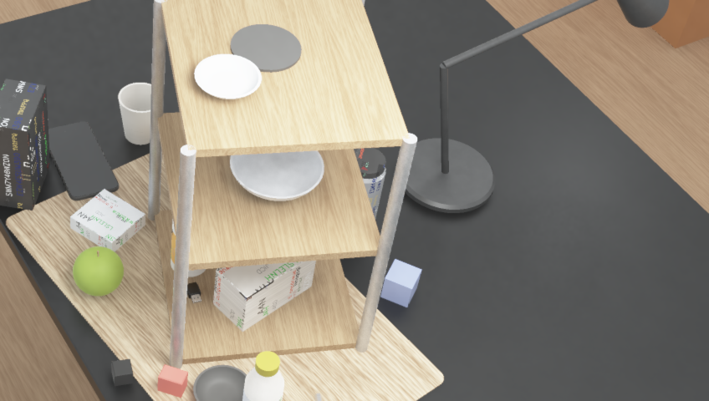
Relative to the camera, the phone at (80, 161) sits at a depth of 6 feet.
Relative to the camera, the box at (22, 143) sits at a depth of 6 feet.
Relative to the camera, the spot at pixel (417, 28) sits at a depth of 8 feet.
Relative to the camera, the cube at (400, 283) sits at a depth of 6 feet.
